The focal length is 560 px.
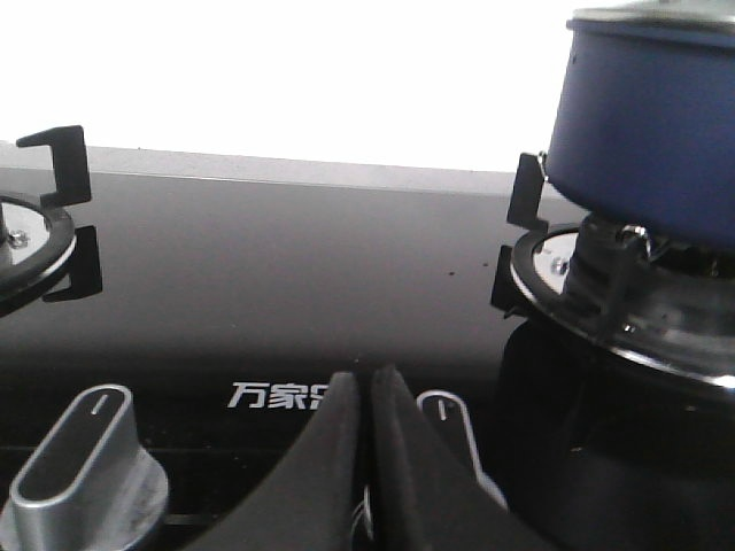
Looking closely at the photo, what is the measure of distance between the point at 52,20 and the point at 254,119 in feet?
0.612

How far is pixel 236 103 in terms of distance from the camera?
0.535m

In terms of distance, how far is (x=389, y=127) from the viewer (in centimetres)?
55.4

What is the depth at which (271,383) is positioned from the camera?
24.4cm

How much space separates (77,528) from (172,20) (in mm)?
464

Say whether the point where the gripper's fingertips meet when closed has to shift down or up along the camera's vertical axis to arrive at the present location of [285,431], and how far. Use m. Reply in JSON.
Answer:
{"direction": "down", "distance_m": 0.036}

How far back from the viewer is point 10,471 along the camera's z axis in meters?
0.192

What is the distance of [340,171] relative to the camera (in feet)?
1.763

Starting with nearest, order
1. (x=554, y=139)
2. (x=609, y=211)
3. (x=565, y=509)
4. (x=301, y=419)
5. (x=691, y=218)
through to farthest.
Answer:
1. (x=565, y=509)
2. (x=301, y=419)
3. (x=691, y=218)
4. (x=609, y=211)
5. (x=554, y=139)

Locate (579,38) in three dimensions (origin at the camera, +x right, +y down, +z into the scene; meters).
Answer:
(0.101, -0.103, 0.274)

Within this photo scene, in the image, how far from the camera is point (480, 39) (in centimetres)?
52.4

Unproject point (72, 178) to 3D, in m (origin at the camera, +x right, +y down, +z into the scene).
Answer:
(-0.196, -0.049, 0.380)

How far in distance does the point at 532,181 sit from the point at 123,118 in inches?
15.00

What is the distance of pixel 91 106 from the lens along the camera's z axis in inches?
20.78

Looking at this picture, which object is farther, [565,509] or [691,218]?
[691,218]

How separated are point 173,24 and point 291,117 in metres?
0.127

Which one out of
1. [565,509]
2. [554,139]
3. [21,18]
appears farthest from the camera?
[21,18]

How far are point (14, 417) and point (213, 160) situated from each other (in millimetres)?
357

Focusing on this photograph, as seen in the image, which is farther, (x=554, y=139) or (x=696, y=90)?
(x=554, y=139)

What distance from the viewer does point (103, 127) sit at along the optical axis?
21.15 inches

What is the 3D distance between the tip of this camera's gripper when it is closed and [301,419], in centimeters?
11.6

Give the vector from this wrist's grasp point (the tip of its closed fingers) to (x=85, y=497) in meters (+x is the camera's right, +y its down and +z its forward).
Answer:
(-0.067, 0.025, 0.020)

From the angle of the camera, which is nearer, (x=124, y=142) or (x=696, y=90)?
(x=696, y=90)

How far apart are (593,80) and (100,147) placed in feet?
1.492

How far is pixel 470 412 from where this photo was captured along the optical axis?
0.237 metres

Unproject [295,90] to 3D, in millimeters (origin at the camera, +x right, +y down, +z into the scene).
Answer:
(-68, -153, 533)

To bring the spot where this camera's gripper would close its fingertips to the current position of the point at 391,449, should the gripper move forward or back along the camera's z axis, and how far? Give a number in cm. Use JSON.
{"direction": "back", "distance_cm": 3.2}
